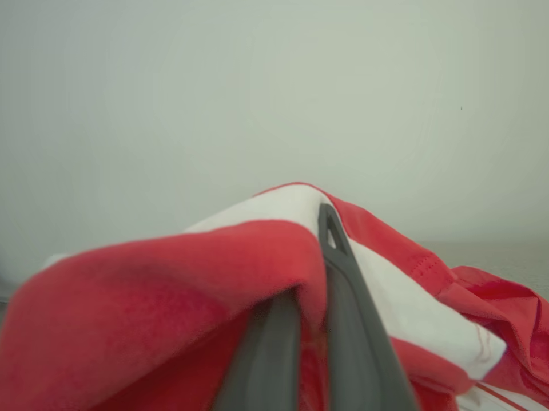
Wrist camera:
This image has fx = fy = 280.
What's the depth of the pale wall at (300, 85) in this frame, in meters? 0.590 m.
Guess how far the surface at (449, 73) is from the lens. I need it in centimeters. 55.2 cm.
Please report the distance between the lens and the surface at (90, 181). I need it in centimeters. 71.0 cm.
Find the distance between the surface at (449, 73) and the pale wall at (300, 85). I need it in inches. 12.4 in.
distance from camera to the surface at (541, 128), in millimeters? 577 mm.
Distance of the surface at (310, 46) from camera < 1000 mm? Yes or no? Yes.
